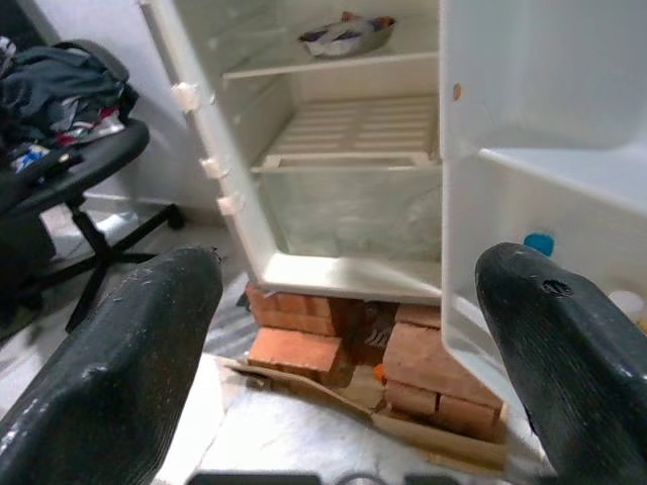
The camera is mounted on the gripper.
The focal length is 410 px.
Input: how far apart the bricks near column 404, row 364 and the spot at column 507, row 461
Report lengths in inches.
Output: 10.5 in
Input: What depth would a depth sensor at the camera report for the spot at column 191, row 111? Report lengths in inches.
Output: 25.4 in
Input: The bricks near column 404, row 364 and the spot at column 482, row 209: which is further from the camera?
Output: the bricks near column 404, row 364
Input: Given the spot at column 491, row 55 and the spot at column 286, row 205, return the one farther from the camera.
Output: the spot at column 286, row 205
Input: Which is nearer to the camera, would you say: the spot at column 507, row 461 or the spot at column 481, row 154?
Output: the spot at column 481, row 154
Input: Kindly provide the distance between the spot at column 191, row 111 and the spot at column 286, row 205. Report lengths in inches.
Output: 10.5 in
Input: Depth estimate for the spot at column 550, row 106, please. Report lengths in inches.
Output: 14.7 in
